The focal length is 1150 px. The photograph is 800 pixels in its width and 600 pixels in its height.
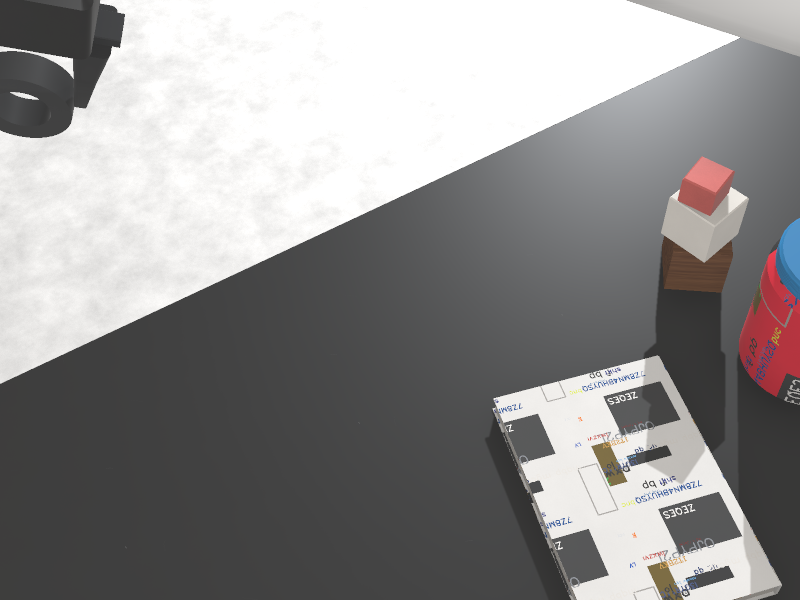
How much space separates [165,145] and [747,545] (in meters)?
1.542

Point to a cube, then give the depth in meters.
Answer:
(702, 226), 0.821 meters

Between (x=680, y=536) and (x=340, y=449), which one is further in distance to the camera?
(x=340, y=449)

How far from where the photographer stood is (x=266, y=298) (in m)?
0.886

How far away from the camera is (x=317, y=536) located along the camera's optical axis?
0.761 meters

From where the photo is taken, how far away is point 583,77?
85.14 inches

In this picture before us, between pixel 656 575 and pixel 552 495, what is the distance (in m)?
0.083

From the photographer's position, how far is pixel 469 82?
216.0cm

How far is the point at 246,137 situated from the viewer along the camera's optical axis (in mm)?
2079

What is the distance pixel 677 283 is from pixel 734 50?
296 millimetres

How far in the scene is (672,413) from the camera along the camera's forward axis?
799 mm

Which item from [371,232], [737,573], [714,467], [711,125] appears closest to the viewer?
[737,573]

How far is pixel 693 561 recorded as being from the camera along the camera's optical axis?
0.730 meters

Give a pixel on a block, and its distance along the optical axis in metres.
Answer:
(705, 186), 0.803 metres

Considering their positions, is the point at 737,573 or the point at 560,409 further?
the point at 560,409

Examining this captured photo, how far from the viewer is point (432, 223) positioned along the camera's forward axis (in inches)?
36.65

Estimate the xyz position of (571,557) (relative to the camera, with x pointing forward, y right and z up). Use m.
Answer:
(0.733, 0.109, -0.164)

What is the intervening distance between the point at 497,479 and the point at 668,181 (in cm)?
31.9

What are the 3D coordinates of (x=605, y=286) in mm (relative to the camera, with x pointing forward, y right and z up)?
(887, 158, 10)
